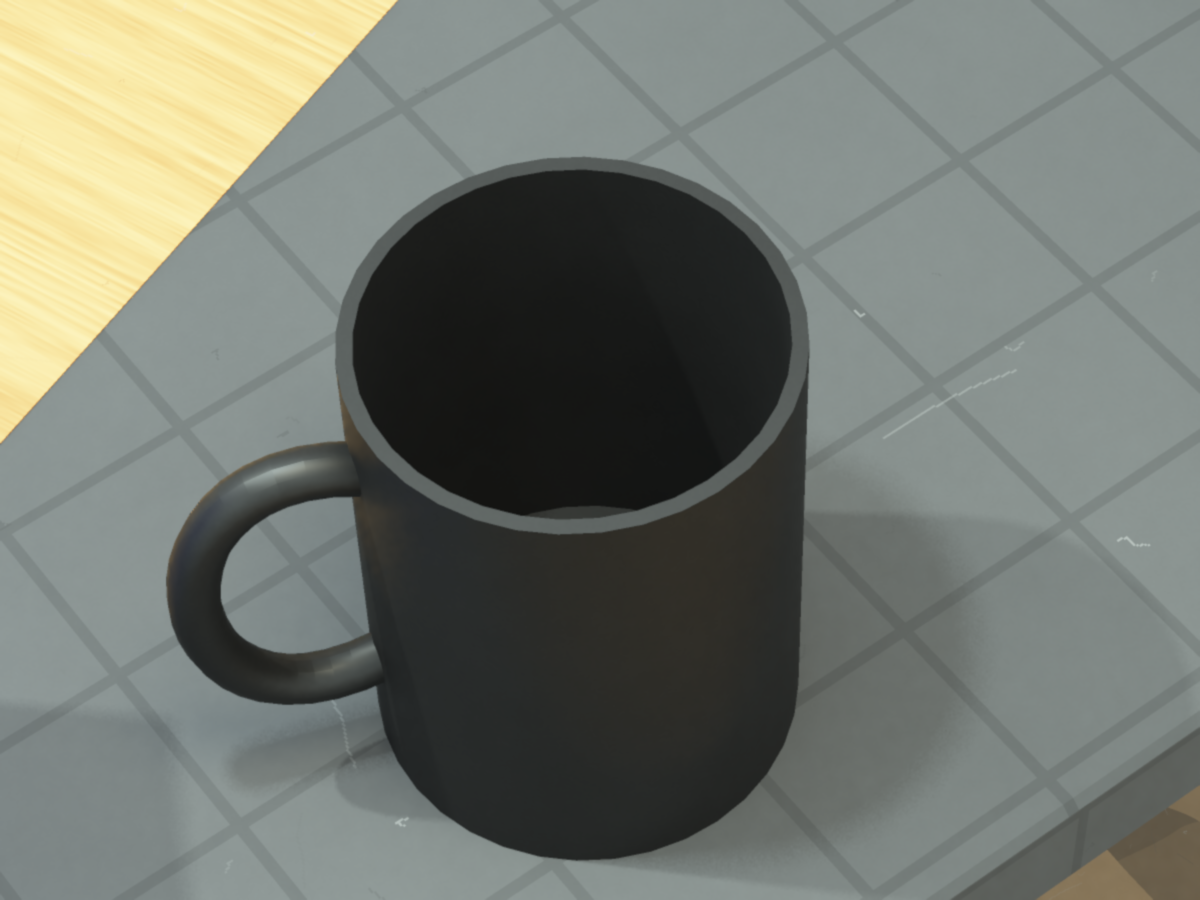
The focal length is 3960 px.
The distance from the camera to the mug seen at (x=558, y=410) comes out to 774 mm.
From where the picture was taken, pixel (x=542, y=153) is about 861 mm away.
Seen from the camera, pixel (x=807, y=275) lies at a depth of 840 mm.
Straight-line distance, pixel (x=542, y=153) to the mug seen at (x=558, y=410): 104 mm.
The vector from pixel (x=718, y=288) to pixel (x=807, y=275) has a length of 115 mm.
